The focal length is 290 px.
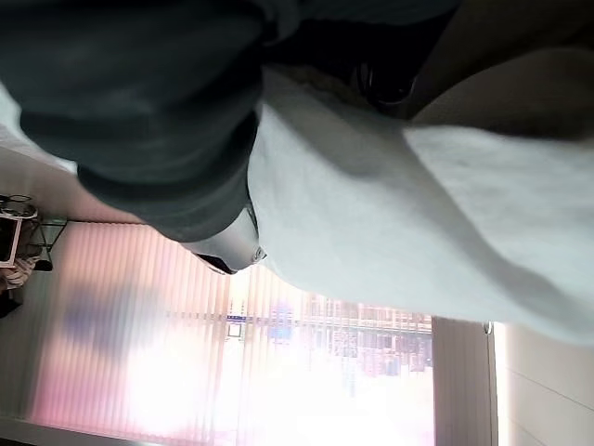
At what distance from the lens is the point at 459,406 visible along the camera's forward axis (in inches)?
63.56

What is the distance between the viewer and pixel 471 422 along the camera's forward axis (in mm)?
1589

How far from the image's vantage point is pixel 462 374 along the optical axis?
5.392 ft

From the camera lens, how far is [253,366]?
1.85m

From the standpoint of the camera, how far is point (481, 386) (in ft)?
5.30
